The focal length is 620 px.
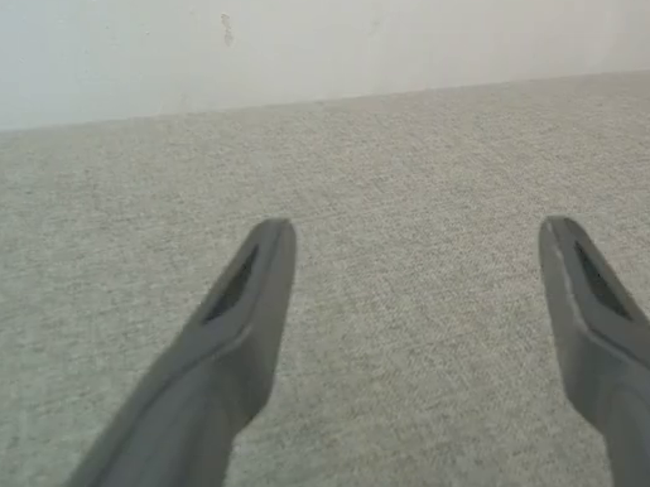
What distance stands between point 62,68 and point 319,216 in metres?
0.27

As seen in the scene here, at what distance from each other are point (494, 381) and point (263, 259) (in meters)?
0.08

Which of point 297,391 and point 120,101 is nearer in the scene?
point 297,391

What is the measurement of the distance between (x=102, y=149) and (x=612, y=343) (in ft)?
0.78

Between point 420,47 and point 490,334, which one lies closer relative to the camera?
point 490,334

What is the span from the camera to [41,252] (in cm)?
20.5

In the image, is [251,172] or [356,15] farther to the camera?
[356,15]

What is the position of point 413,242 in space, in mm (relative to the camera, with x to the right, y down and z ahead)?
(27, 0, 198)

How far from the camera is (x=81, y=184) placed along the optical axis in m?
0.24

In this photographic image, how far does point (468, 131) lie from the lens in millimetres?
276

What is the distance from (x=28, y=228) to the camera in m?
0.22

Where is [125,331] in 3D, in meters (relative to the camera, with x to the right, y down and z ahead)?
(-0.049, 0.021, 0.173)

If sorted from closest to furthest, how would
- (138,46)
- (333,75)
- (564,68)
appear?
(138,46) → (333,75) → (564,68)

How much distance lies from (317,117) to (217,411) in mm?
230

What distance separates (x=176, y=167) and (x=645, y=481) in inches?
8.51

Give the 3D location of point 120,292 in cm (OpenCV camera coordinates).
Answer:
(-5.5, 1.3, 18.7)

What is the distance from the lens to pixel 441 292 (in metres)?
0.18

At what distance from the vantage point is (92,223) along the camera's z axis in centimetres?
21.9

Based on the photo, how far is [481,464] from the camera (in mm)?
132

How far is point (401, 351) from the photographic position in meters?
0.16

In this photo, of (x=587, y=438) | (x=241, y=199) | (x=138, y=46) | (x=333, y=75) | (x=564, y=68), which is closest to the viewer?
(x=587, y=438)

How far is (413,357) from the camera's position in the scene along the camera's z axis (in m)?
0.16

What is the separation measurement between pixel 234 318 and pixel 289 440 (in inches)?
2.54
